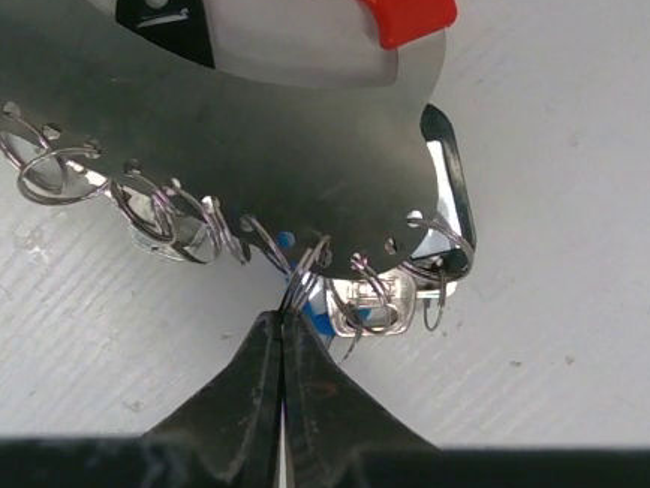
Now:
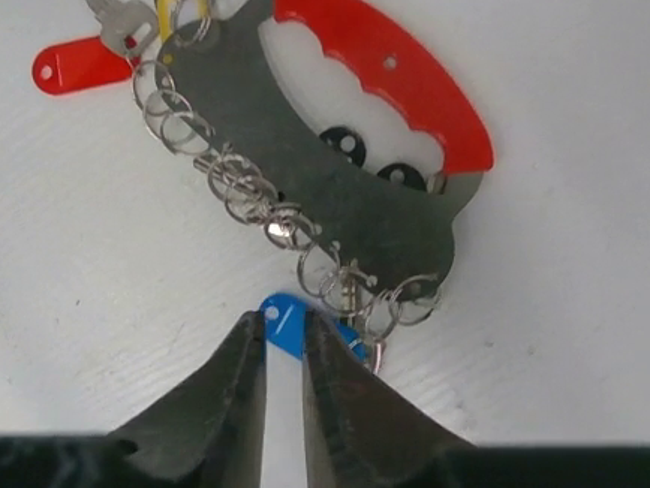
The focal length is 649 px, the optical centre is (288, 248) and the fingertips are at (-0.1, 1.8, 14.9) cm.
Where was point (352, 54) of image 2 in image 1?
out of view
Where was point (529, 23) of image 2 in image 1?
out of view
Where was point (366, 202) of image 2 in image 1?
[273, 137]
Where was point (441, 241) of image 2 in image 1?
[412, 161]
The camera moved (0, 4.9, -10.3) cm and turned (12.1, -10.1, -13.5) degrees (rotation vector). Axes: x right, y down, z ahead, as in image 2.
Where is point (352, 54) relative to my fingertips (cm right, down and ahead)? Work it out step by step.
Match in image 1: out of view, so can't triangulate
Depth by eye ≈ 26.8 cm
Right of the camera = (x − centre x) × depth ÷ focal length = (352 − 288) × 26.8 ÷ 649 = 2.6 cm
Down from the camera = (y − centre y) × depth ÷ focal length = (54 − 248) × 26.8 ÷ 649 = -8.0 cm
From the fingertips = (right, down, depth) − fingertips = (2.6, -8.0, 26.8) − (-0.1, 1.8, 14.9) = (2.7, -9.8, 11.9) cm
Is that point where the fingertips would close? no
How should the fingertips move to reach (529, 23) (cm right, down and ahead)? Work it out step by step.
Match in image 1: out of view, so can't triangulate
Depth by eye ≈ 26.3 cm
Right of the camera ≈ 9.9 cm
Down from the camera ≈ -9.2 cm
From the fingertips = (right, down, depth) − fingertips = (9.9, -9.2, 26.3) − (-0.1, 1.8, 14.9) = (10.0, -11.0, 11.4) cm
Is that point where the fingertips would close? no
